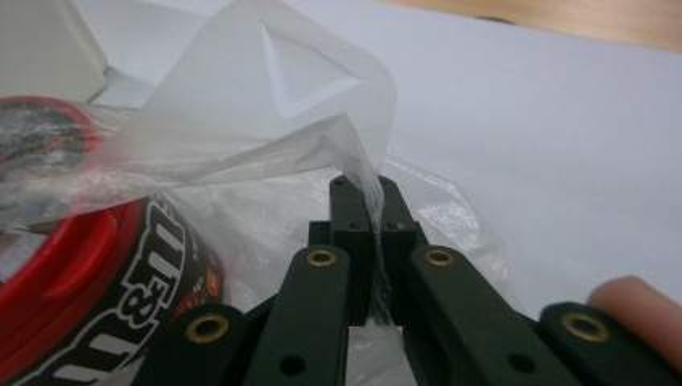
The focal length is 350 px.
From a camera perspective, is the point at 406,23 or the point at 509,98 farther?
the point at 406,23

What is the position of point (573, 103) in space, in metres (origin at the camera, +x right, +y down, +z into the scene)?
(0.109, -0.041, 0.162)

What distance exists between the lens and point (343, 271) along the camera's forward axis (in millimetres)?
68

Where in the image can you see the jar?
(103,266)

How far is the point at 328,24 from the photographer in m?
0.221

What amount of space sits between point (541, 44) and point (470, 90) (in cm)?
5.5

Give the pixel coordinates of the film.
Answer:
[266,103]

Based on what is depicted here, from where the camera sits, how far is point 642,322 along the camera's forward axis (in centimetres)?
5.5

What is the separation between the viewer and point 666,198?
130mm

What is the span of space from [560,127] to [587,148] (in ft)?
0.048

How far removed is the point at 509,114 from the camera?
0.532ft

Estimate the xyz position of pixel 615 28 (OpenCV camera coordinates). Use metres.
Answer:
(0.174, -0.104, 0.220)

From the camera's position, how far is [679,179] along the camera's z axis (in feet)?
0.439

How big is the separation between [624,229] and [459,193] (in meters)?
0.059

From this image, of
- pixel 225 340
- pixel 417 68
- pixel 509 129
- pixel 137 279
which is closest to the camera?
pixel 225 340

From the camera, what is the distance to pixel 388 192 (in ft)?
0.314

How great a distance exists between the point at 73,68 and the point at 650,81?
0.955 ft

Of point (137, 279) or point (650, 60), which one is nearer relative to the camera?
point (137, 279)

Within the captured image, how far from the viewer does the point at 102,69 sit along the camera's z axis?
8.10 inches
